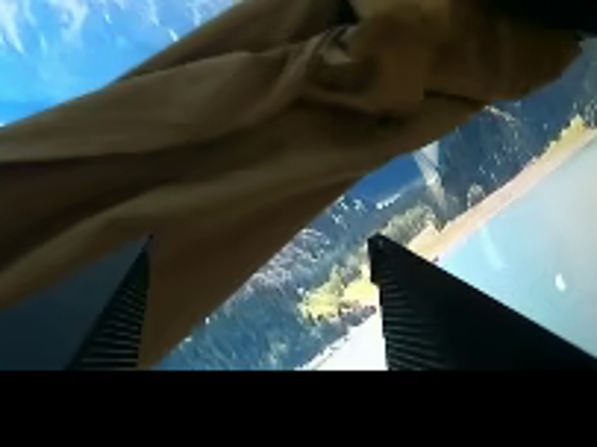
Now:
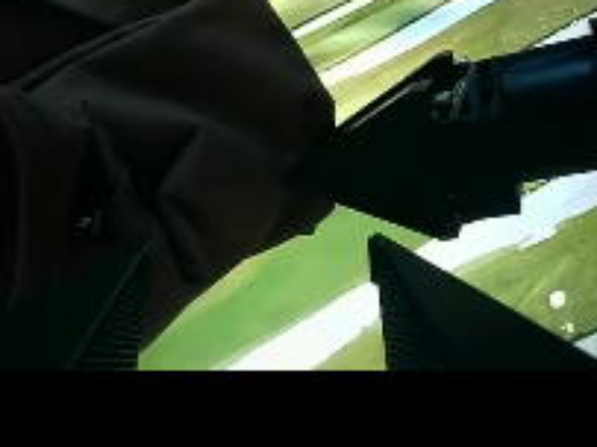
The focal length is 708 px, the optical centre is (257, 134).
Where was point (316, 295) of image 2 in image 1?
out of view
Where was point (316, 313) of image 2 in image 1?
out of view
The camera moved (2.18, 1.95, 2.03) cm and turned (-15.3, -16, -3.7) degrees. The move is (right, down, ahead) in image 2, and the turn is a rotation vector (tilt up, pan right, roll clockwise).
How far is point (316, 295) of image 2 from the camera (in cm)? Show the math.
Match in image 1: out of view, so can't triangulate
Depth: about 38.6 cm
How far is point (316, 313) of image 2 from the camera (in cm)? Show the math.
Match in image 1: out of view, so can't triangulate
Depth: about 38.6 cm
